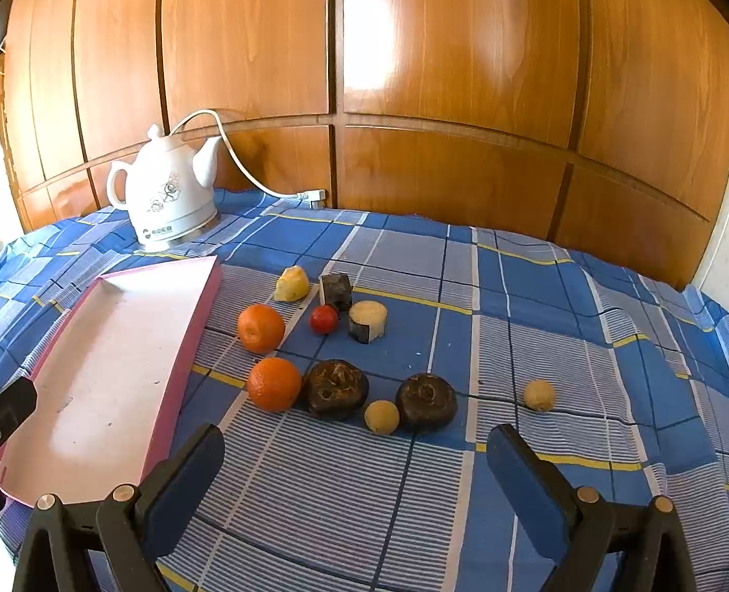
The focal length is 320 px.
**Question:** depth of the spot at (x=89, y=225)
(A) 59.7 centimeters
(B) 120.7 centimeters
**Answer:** (A) 59.7 centimeters

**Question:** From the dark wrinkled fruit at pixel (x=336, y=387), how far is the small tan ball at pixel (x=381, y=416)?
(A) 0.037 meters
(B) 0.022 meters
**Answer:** (A) 0.037 meters

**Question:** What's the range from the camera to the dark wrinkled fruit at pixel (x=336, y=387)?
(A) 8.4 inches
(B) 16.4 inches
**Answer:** (A) 8.4 inches

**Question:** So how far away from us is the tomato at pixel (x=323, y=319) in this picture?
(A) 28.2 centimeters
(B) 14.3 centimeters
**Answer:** (A) 28.2 centimeters

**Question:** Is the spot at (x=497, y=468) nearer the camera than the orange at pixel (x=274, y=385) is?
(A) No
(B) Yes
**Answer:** (B) Yes

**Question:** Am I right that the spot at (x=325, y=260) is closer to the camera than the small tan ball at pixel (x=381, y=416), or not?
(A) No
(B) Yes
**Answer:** (A) No

